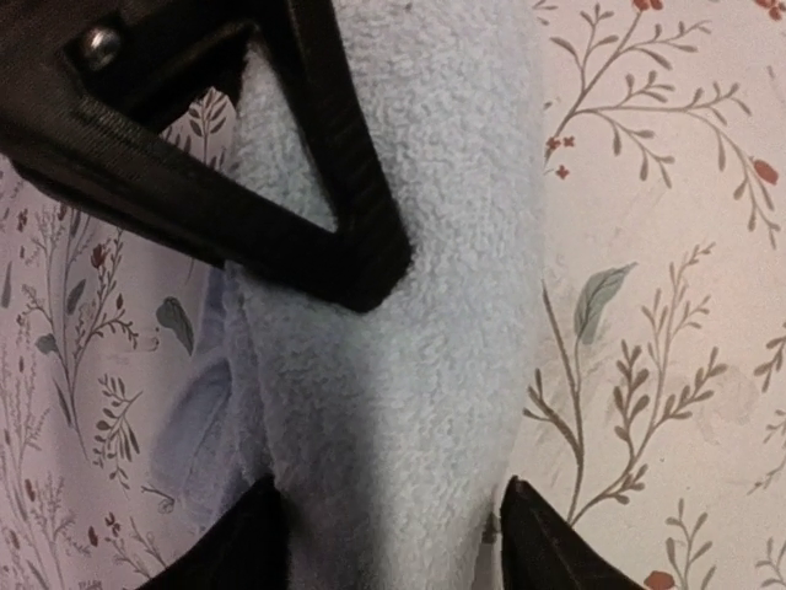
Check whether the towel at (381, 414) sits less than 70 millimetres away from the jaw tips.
yes
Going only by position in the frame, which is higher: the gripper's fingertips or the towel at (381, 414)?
the towel at (381, 414)
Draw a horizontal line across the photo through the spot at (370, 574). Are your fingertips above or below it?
above
